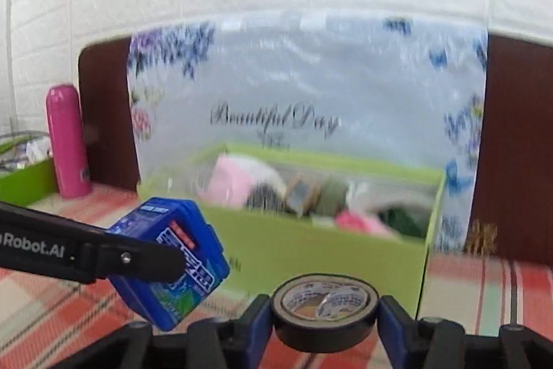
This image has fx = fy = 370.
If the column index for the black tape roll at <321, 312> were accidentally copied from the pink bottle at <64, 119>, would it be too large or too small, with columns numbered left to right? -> too small
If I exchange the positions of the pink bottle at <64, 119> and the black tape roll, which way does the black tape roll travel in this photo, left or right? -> left
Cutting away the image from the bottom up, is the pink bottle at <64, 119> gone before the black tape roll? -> no
